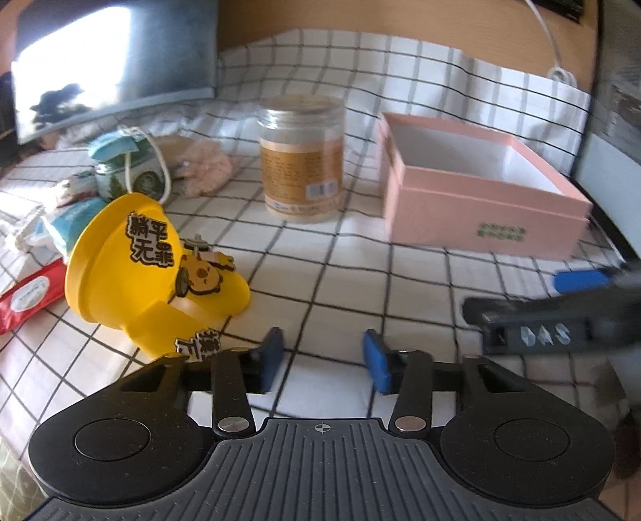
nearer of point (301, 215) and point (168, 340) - point (168, 340)
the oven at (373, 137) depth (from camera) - no oven in view
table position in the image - (361, 289)
